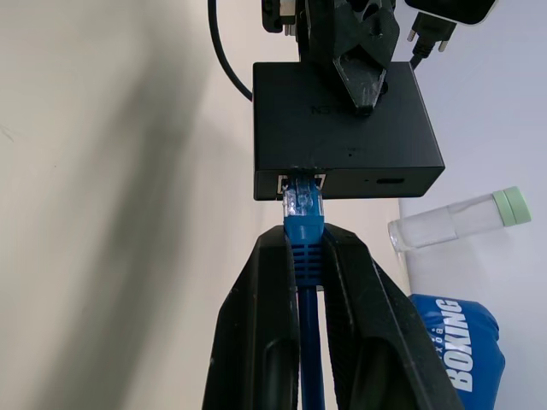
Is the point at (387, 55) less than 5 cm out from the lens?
no
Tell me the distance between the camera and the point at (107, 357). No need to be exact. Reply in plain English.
In camera coordinates, the point at (107, 357) has a depth of 13 cm.
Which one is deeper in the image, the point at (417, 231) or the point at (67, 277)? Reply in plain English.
Given the point at (67, 277) and the point at (417, 231), the farther one from the lens is the point at (417, 231).
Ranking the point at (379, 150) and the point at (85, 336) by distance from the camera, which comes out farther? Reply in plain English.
In this photo, of the point at (379, 150) and the point at (85, 336), the more distant one is the point at (85, 336).
